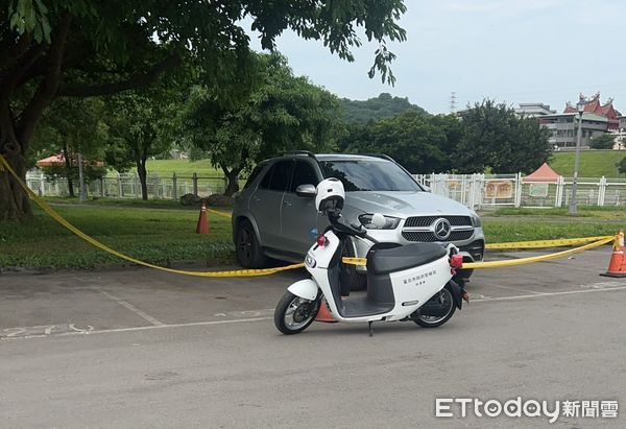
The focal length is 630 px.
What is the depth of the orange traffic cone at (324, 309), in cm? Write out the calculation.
Endpoints: (323, 299), (324, 322)
Physical size ≈ 24.3 cm
Size in pixels = √((324 - 323)² + (322 - 299)²) = 23 px
Depth = focal length × physical size / size in pixels = 630 × 24.3 / 23 = 665.6 cm
